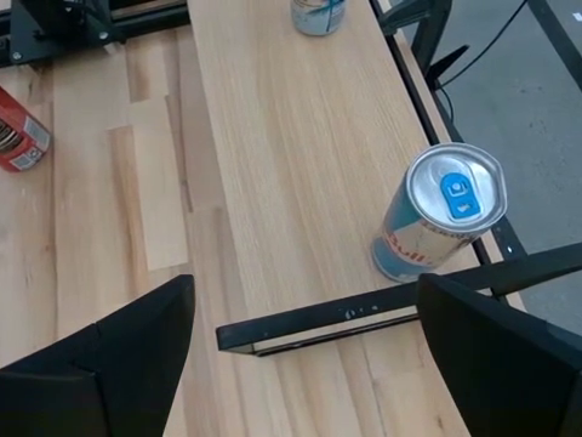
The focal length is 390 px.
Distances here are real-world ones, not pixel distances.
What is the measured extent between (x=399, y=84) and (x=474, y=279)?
0.851ft

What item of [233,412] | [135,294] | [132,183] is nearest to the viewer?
[233,412]

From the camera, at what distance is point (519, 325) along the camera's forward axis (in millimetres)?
74

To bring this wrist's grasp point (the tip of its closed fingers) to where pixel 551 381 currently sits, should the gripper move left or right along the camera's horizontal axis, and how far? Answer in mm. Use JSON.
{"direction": "right", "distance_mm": 35}

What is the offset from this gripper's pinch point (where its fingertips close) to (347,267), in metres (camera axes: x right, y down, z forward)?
(0.041, 0.022, 0.224)

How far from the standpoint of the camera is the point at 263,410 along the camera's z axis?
33.7cm

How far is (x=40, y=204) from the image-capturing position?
1.357 ft

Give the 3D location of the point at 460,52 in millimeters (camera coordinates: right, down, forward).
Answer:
(318, -312, 754)

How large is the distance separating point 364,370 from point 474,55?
149.4 cm

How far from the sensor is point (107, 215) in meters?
0.406

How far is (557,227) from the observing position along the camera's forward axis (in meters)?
1.250

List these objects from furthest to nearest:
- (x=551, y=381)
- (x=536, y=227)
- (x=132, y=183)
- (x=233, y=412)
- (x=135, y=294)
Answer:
1. (x=536, y=227)
2. (x=132, y=183)
3. (x=135, y=294)
4. (x=233, y=412)
5. (x=551, y=381)

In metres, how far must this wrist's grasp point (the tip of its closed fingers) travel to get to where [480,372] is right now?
0.045

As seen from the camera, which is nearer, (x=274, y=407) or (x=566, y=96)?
(x=274, y=407)

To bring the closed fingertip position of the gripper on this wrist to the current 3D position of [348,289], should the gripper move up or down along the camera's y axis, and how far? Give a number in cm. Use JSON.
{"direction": "down", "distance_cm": 3.9}

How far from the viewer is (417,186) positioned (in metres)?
0.212

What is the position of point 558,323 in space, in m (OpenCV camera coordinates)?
(0.766, 0.301, 1.149)

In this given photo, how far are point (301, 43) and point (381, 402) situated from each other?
0.358m

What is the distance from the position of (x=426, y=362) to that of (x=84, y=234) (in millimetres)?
354

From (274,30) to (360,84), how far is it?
0.115 metres

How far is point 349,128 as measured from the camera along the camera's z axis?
379mm

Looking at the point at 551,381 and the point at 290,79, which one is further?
the point at 290,79

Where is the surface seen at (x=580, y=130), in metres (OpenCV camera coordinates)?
(0.978, -0.297, 1.364)

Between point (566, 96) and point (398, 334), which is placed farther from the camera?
point (566, 96)

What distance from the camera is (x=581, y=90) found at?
1419 millimetres

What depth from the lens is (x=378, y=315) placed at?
19.0 cm

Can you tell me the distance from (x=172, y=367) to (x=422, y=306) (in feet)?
0.212
